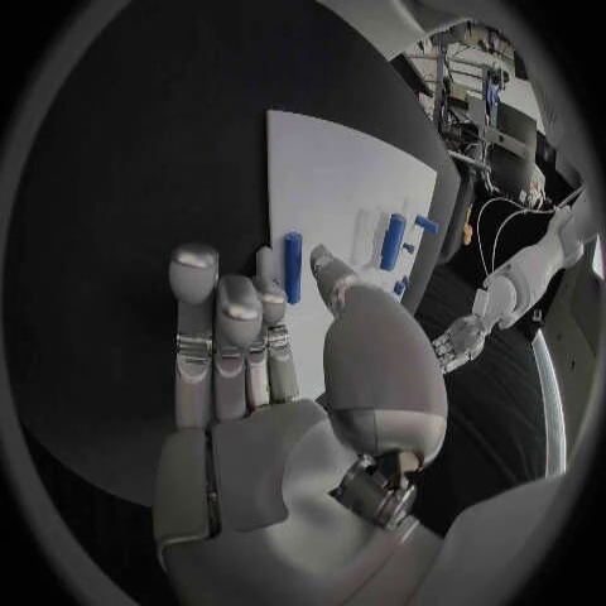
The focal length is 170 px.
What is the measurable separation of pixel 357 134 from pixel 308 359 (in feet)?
0.764

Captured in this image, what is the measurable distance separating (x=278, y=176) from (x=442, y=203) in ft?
1.734

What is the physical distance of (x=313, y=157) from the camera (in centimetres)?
11.9

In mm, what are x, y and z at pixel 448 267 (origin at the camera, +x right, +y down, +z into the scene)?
(2624, -489, 2241)

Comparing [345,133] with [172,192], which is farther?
[345,133]

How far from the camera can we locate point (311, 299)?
7.57 inches

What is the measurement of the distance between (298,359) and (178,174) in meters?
0.209

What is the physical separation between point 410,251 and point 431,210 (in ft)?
0.565

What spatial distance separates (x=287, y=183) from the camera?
0.118 meters

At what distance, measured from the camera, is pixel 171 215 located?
8.5 cm

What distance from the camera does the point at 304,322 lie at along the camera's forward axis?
20.3cm

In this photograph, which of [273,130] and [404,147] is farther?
[404,147]

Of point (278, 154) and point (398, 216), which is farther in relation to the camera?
point (398, 216)

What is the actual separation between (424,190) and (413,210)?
0.057 metres

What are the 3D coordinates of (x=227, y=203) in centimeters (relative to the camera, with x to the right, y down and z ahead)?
(-4.8, -5.4, 10.3)

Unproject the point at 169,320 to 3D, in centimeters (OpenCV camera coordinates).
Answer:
(-10.3, 1.2, 11.3)

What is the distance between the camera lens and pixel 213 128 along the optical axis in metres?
0.076

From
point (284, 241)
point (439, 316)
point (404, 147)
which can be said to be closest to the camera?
point (284, 241)

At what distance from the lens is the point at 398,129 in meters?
0.150

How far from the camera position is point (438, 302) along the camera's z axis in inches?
63.97

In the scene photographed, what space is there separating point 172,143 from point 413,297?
0.705m

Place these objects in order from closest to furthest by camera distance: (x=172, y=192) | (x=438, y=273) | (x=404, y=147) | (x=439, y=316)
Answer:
(x=172, y=192), (x=404, y=147), (x=439, y=316), (x=438, y=273)

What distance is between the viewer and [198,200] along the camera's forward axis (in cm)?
9.1
